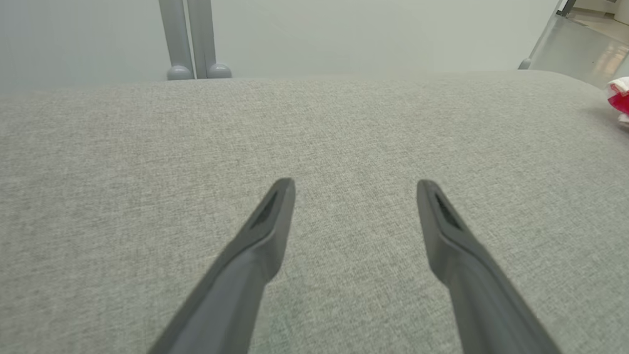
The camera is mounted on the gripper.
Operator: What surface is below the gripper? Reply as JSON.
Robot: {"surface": "grey fabric"}
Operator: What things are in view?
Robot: Gripper fingers, grey fabric surface, grey posts, red and white cloth-like item
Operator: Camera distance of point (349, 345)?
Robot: 0.114 m.
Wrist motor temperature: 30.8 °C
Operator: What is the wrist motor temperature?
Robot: The wrist motor temperature is 30.8 °C.
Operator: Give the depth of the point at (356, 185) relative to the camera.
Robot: About 0.179 m.
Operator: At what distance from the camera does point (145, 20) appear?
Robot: I'd estimate 0.503 m.
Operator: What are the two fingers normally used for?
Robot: Gripping and picking up objects
